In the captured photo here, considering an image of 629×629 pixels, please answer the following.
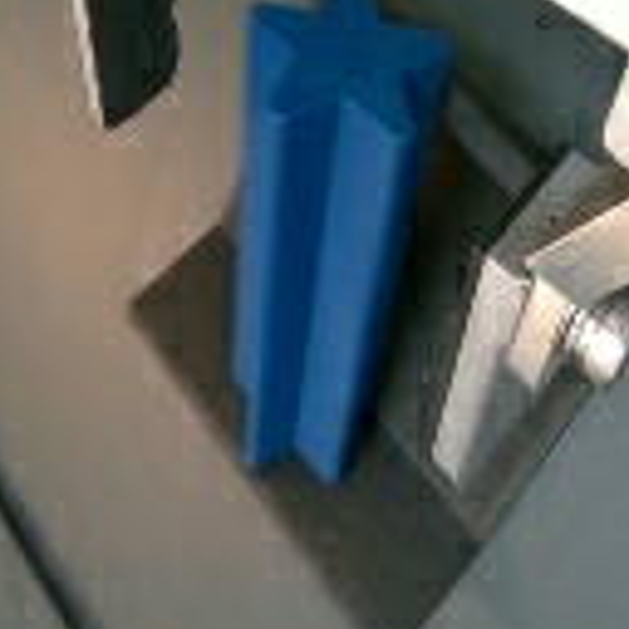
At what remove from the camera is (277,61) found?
6.50 inches

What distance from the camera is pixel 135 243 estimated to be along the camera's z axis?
0.971 ft

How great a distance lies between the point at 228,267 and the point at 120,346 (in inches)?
2.61

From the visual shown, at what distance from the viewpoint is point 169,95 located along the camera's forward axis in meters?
0.28

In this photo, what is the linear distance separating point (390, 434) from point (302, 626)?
6.7 centimetres

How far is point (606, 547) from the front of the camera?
0.725 feet

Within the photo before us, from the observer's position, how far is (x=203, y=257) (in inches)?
10.32

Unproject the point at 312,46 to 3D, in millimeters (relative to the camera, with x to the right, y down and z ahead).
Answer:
(-1, -41, 162)

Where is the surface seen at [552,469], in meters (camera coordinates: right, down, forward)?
(0.069, 0.034, 0.227)

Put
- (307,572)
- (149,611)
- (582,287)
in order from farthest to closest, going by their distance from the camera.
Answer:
(149,611), (307,572), (582,287)

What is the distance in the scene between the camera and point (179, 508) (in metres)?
0.29

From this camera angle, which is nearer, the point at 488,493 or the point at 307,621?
the point at 488,493

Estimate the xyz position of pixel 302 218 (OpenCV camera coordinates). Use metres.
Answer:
(-0.003, -0.016, 0.172)

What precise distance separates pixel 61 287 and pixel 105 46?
18.2 cm

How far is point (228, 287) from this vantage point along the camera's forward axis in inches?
10.19

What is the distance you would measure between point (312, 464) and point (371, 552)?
1.05 inches

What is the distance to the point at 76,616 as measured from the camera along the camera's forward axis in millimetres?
322

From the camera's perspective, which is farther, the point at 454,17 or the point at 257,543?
the point at 257,543

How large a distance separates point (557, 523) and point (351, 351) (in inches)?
3.19

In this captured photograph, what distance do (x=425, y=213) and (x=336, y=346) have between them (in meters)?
0.06

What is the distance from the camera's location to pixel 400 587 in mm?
221

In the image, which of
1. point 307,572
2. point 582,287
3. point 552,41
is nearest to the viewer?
point 582,287
